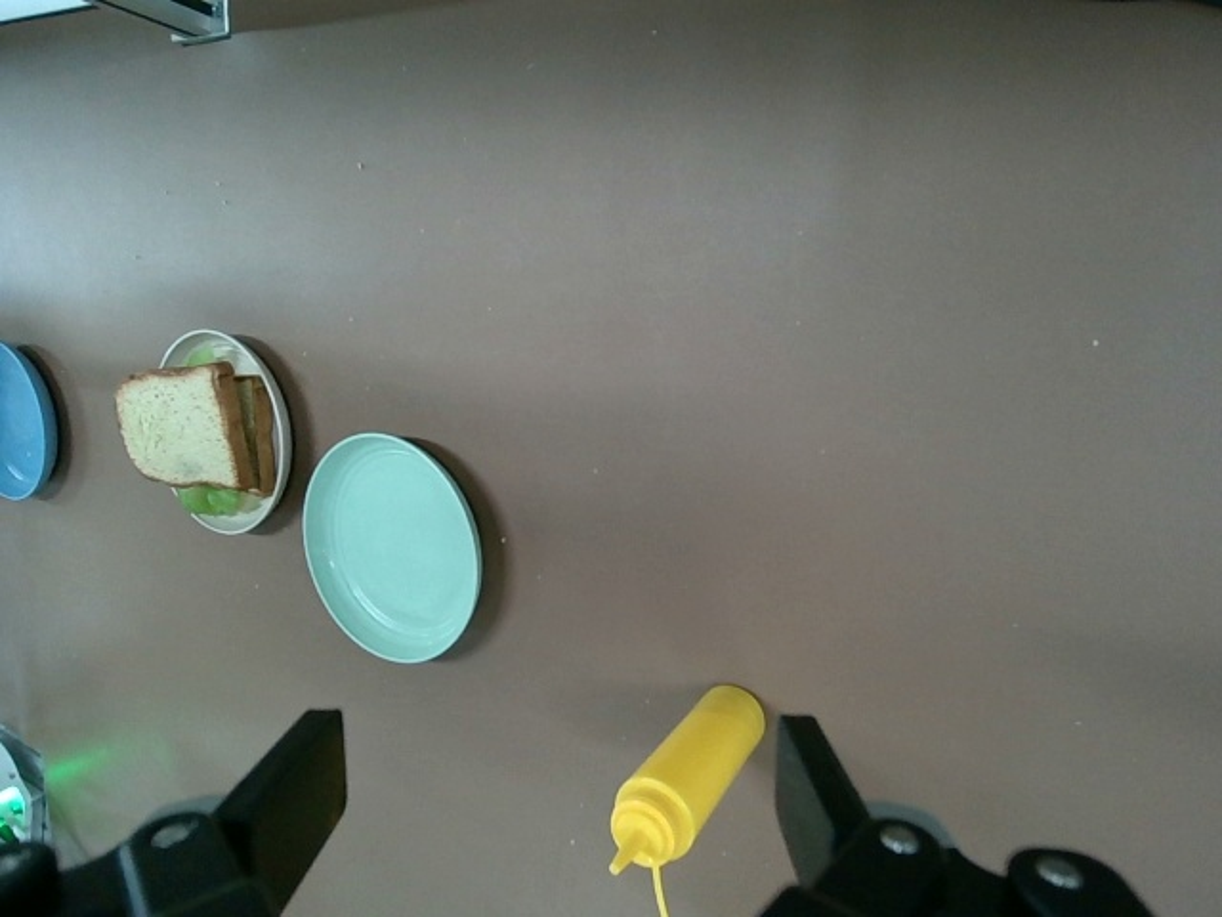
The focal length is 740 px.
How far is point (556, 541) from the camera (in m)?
0.569
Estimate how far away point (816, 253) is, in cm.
44.6
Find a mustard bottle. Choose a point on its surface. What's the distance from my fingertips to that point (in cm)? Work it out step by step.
Where the fingertips would meet: pixel (566, 731), depth ≈ 16.4 cm
Mustard bottle: pixel (688, 772), depth ≈ 41.4 cm
Forward = object depth - fingertip depth = 41.4 - 16.4 = 25.0 cm
Right of the fingertips ≈ 5.2 cm
Down from the fingertips ≈ 11.5 cm
Distance = sqrt(forward^2 + right^2 + down^2) = sqrt(25.0^2 + 5.2^2 + 11.5^2) = 28.0 cm
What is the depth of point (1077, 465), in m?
0.398
